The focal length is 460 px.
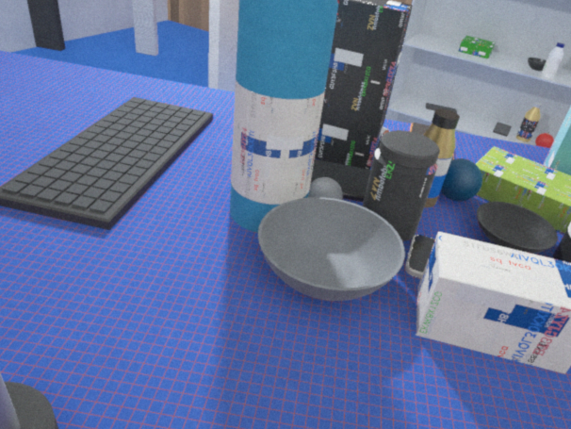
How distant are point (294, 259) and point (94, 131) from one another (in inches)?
13.21

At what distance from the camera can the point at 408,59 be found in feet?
7.169

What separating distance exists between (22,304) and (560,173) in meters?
0.658

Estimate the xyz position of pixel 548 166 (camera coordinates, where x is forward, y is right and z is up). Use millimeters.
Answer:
(649, 386, 70)

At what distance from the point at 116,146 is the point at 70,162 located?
0.202ft

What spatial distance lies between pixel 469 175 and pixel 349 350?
303 millimetres

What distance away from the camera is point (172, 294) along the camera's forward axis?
0.420 m

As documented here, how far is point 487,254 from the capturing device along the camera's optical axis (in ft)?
1.300

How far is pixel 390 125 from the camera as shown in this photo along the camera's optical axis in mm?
792

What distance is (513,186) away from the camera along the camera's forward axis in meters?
0.586

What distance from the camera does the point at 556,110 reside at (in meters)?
2.055

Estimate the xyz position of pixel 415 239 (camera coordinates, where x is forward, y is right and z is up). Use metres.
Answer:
(0.511, 0.146, -0.029)

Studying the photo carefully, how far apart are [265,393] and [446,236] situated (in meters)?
0.208

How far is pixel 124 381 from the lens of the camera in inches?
13.60

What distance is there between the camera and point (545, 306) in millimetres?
354

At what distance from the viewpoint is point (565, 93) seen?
2.005 meters

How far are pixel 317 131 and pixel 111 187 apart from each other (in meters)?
0.234

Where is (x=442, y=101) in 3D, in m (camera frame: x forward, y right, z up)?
(2.287, 0.798, 0.575)
